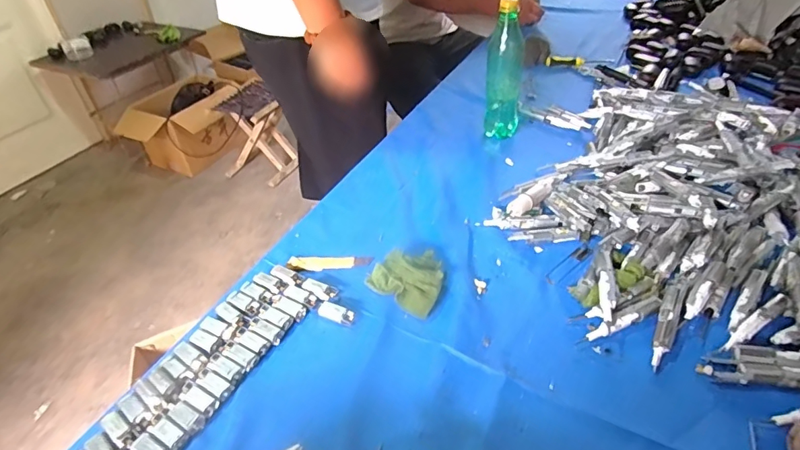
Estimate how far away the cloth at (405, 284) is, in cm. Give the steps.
Edges: (376, 263), (436, 302)
Actual size ≈ 9.2 cm
Apparent size = √((436 - 376)² + (302 - 263)²) = 72 px
Focal length ≈ 470 px
Depth = focal length · actual size / apparent size = 470 · 9.2 / 72 = 60.1 cm
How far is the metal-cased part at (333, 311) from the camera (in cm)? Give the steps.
Edges: (318, 306), (353, 320)
Actual size ≈ 4.6 cm
Apparent size = √((353 - 318)² + (320 - 306)²) = 38 px
Depth = focal length · actual size / apparent size = 470 · 4.6 / 38 = 56.9 cm
